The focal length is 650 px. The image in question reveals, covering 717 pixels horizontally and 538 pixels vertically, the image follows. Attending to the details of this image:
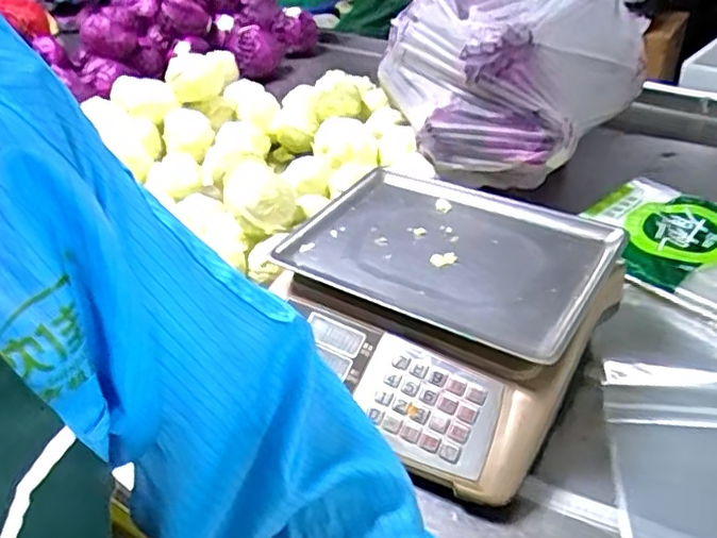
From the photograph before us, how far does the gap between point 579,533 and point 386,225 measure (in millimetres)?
398

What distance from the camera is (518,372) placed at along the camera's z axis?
0.603 m

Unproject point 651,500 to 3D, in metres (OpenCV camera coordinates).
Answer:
(0.261, 0.206, 0.577)

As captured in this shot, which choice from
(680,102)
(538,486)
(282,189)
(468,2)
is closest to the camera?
(538,486)

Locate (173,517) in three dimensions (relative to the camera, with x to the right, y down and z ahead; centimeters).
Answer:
(-9.2, 12.4, 32.4)

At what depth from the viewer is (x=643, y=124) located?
121.2cm

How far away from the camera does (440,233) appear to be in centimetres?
76.1

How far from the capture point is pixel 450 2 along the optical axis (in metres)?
0.963

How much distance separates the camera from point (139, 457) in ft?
1.038

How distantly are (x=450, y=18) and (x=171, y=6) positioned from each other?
84.5 centimetres

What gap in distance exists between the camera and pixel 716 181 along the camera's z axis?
1.013 m

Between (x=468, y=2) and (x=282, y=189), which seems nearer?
(x=282, y=189)

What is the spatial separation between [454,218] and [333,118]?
40.5 centimetres

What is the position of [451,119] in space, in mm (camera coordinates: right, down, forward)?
(133, -213, 923)

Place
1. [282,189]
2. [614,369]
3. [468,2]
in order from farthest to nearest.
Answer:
[468,2] > [282,189] > [614,369]

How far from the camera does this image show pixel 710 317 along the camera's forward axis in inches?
28.91

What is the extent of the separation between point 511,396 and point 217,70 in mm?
969

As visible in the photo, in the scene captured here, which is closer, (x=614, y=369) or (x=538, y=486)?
(x=538, y=486)

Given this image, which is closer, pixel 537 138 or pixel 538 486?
pixel 538 486

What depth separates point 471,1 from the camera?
0.944 meters

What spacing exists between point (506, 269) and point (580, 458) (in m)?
0.207

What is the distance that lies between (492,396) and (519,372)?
0.034 m

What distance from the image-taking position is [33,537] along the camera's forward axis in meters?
0.203
